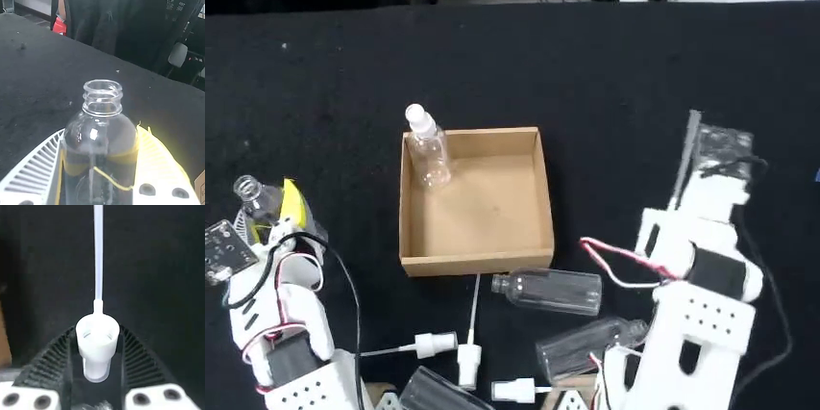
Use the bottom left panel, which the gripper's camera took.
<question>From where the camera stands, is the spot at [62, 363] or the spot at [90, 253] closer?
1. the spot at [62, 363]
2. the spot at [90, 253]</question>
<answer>1.</answer>
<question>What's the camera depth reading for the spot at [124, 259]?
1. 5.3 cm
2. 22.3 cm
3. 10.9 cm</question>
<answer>2.</answer>
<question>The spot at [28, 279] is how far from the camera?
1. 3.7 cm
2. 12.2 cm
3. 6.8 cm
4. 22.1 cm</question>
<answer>4.</answer>
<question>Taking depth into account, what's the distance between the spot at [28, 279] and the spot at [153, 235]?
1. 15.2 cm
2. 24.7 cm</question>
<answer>1.</answer>
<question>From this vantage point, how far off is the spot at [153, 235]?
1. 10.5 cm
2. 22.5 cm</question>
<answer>2.</answer>
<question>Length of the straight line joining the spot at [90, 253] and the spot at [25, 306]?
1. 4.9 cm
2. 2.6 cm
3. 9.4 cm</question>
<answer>3.</answer>
